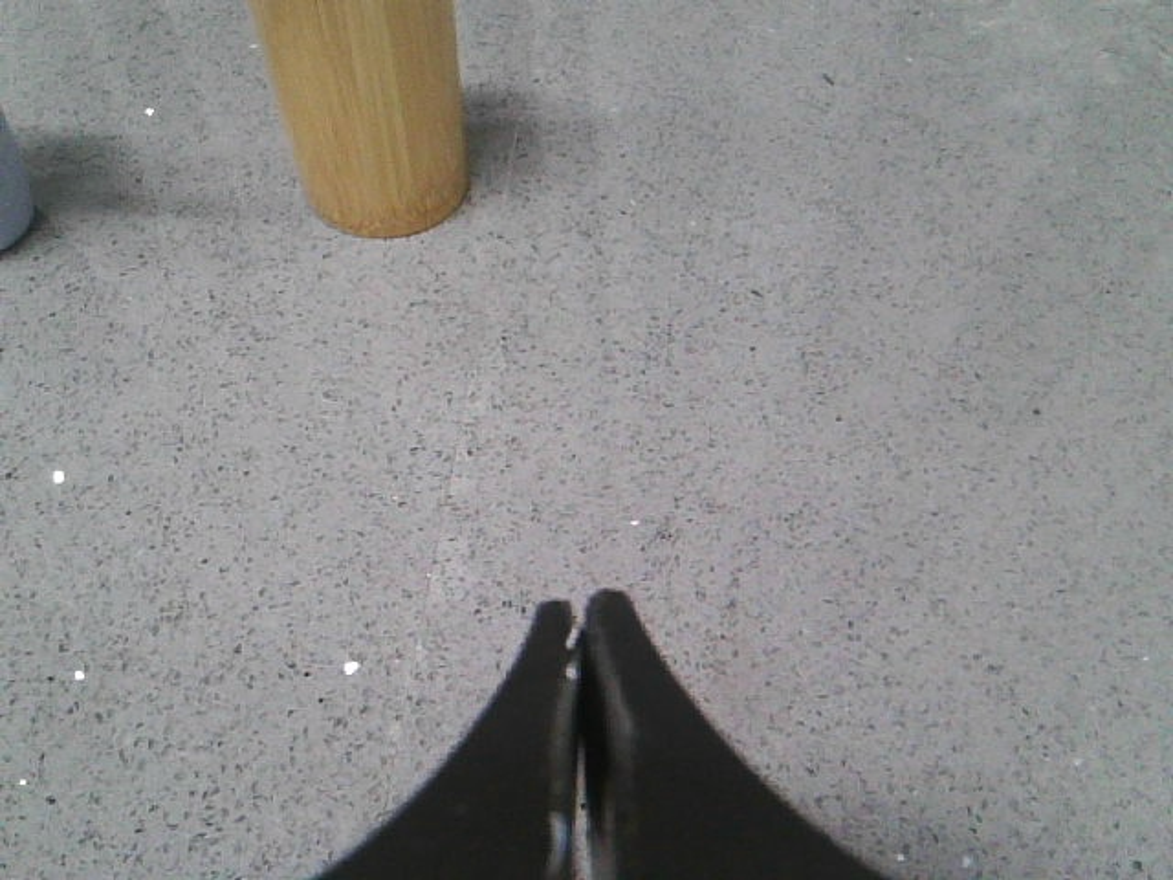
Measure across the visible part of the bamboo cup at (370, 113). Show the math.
Physical size ≈ 7.5 cm
Edge pixels: (285, 122), (460, 105)
Size in pixels = √((460 − 285)² + (122 − 105)²) = 176 px
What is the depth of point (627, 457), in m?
0.355
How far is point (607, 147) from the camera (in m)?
0.468
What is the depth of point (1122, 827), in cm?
28.0
